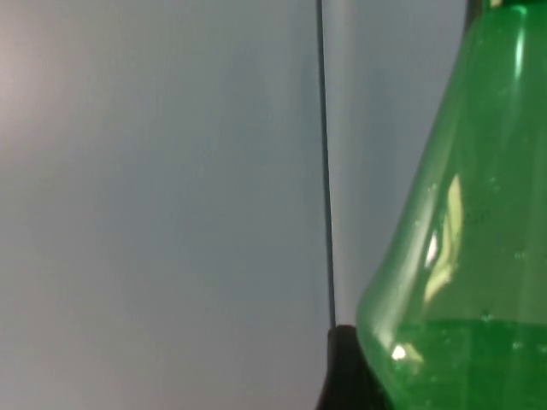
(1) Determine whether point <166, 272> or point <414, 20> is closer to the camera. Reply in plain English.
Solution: Pretty sure it's point <414, 20>.
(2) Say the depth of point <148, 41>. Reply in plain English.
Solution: 0.311 meters, roughly.
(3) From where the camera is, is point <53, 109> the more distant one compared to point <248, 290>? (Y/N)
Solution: Y.
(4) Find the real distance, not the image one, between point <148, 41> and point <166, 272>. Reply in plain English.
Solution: It's about 0.140 meters.
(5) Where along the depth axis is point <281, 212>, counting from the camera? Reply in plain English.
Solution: Its depth is about 0.285 meters.
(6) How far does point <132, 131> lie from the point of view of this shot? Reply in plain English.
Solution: It's roughly 0.320 meters from the lens.
